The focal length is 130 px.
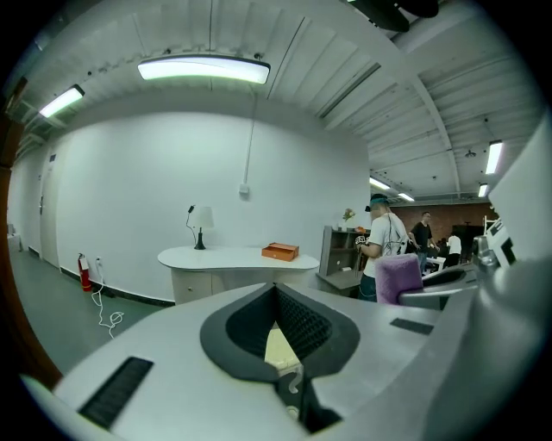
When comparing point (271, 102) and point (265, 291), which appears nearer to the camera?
point (265, 291)

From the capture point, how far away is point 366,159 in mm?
1793

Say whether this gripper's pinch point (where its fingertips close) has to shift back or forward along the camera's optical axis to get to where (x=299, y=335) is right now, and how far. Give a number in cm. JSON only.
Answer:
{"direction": "back", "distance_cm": 4.2}

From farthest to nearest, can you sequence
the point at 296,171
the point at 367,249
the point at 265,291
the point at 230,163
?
the point at 296,171, the point at 230,163, the point at 367,249, the point at 265,291

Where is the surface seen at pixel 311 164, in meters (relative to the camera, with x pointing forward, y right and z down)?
(1.484, 0.470, -0.705)

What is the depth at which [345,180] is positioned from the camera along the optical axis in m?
1.640

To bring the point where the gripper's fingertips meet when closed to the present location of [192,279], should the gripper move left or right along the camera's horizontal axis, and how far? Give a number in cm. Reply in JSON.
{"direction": "left", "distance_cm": 50.3}

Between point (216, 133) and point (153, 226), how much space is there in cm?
116.7

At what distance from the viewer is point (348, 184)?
1656mm

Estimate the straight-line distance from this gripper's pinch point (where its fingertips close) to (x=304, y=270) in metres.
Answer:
0.788

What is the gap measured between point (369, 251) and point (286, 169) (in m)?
1.187

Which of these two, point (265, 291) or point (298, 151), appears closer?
point (265, 291)

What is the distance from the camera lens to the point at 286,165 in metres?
1.395

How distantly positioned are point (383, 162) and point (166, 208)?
146.40 inches

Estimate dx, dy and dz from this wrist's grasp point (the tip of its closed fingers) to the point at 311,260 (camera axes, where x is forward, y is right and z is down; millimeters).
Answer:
(887, 300, 260)

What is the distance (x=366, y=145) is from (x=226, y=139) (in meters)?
2.243

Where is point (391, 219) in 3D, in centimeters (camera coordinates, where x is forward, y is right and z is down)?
(94.1, 106.0, -2.1)

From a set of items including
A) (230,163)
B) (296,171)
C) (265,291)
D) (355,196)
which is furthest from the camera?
(355,196)

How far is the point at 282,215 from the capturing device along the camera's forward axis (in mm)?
1394

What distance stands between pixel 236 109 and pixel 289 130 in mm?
674

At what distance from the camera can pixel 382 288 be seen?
136 mm

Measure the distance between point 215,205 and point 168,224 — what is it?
508 millimetres

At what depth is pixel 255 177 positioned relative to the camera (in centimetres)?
130.5

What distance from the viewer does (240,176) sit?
1.260 metres

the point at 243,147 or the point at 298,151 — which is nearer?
the point at 243,147

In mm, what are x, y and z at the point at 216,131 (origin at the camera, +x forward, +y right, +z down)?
(1172, -603, -970)

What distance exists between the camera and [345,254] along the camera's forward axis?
5.376 ft
